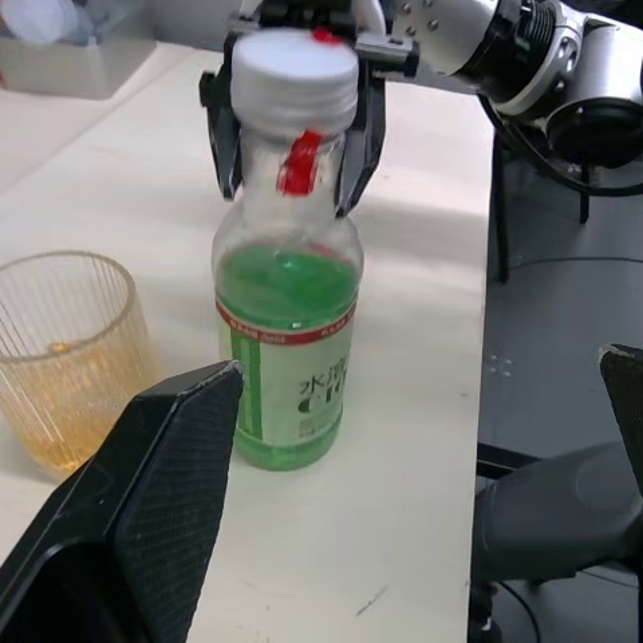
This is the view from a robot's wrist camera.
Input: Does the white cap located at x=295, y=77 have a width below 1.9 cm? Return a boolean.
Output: False
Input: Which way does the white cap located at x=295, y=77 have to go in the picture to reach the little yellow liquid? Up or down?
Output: Down
